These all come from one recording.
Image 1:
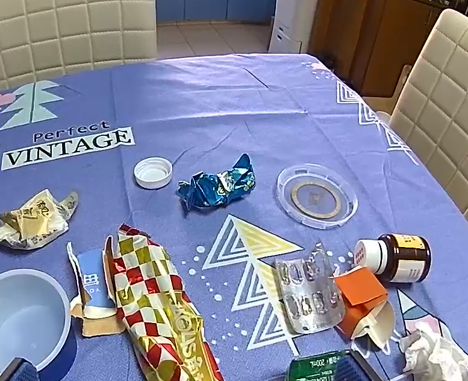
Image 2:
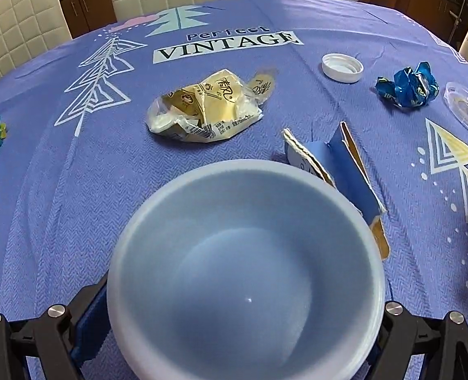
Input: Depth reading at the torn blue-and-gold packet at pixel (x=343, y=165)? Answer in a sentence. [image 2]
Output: The torn blue-and-gold packet at pixel (x=343, y=165) has a depth from the camera of 13.5 cm.
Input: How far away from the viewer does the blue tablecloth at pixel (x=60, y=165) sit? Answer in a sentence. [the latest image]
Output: In camera coordinates, the blue tablecloth at pixel (x=60, y=165) has a depth of 16.4 cm.
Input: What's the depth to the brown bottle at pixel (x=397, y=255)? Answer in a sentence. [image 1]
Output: The brown bottle at pixel (x=397, y=255) appears at a camera distance of 30.6 cm.
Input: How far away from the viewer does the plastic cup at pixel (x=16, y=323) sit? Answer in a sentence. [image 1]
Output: The estimated depth of the plastic cup at pixel (x=16, y=323) from the camera is 24.8 cm.
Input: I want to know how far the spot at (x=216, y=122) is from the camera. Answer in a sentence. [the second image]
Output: Looking through the camera, the spot at (x=216, y=122) is about 15.6 cm away.
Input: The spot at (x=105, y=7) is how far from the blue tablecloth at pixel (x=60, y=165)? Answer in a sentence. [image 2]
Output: distance from the blue tablecloth at pixel (x=60, y=165) to the spot at (x=105, y=7) is roughly 123.8 cm
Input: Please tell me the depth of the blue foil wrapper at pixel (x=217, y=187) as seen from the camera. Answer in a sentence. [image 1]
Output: In camera coordinates, the blue foil wrapper at pixel (x=217, y=187) has a depth of 36.3 cm.
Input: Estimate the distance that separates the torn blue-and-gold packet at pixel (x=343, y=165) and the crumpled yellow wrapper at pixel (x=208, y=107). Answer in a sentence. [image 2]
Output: From the torn blue-and-gold packet at pixel (x=343, y=165) to the crumpled yellow wrapper at pixel (x=208, y=107) it is 8.9 cm.
